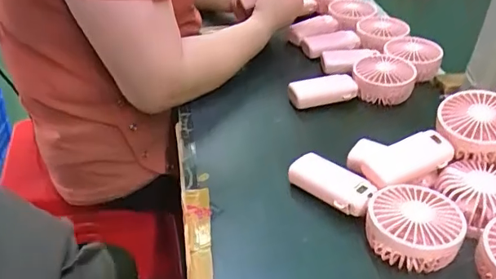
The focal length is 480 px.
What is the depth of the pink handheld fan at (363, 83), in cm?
67.9
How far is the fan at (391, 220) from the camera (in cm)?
49.1
